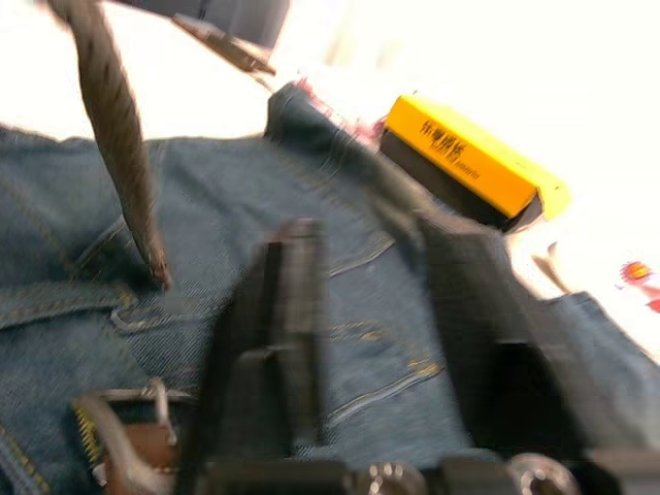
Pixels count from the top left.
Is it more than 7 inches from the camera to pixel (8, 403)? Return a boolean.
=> false
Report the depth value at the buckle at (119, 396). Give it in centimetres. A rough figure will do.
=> Close to 12 centimetres.
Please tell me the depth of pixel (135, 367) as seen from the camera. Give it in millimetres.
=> About 134 millimetres.
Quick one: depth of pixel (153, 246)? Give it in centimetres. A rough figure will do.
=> Approximately 15 centimetres.
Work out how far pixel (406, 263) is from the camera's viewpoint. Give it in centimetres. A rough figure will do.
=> I'd estimate 29 centimetres.
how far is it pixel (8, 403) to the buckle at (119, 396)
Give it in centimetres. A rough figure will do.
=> The distance is about 3 centimetres.
